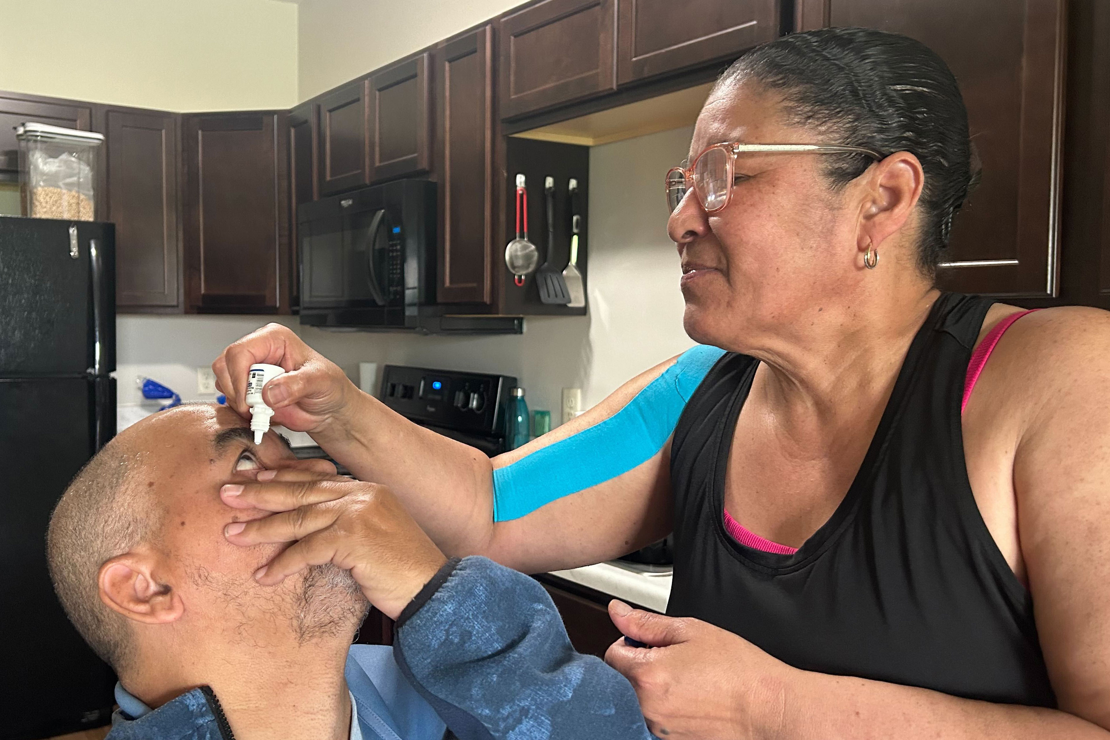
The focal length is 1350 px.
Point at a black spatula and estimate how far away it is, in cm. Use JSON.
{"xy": [547, 268], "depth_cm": 341.5}
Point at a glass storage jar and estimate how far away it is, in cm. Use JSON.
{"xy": [58, 171], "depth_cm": 388.9}
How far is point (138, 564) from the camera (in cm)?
185.5
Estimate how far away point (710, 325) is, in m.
1.929
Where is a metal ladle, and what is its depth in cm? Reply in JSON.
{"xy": [521, 244], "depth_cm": 335.2}
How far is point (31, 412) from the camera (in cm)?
361.3
